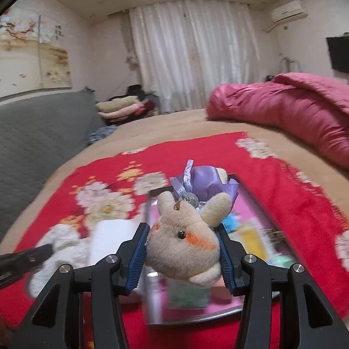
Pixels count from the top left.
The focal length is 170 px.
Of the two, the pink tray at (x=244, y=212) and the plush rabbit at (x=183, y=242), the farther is the pink tray.
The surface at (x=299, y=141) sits 60.0 cm from the camera.
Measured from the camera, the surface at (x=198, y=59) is 233.6 cm away.
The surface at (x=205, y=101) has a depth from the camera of 272.3 cm.
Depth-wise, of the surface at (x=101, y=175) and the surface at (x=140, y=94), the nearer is the surface at (x=101, y=175).
